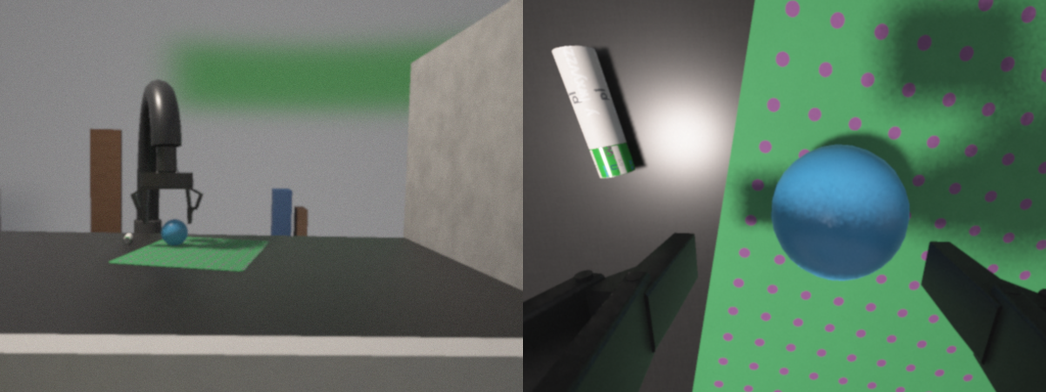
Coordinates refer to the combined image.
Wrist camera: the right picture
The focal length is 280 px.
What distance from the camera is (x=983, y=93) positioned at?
0.509 ft

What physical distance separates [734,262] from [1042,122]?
0.668 ft

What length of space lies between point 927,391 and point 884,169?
0.692 feet

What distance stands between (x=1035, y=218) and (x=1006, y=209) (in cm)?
2.1

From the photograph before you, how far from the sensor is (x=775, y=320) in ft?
0.661

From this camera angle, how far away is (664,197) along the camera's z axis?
17.5cm

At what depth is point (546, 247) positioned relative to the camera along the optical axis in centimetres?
18.5

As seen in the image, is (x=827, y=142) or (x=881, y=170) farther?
(x=827, y=142)

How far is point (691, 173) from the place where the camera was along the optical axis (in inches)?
6.70

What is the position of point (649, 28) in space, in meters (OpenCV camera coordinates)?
(-0.071, -0.088, 0.147)

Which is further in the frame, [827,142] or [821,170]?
[827,142]

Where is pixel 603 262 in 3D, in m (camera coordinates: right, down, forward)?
(-0.122, 0.045, 0.189)

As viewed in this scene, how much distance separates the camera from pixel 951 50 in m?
0.149

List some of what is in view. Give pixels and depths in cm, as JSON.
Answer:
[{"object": "battery", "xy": [594, 109], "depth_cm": 14.3}, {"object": "ball", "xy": [840, 212], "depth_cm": 10.8}]

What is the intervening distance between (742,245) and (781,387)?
128mm

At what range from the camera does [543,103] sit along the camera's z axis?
158 mm

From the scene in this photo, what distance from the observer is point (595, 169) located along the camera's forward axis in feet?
0.556

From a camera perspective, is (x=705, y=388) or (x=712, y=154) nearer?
(x=712, y=154)
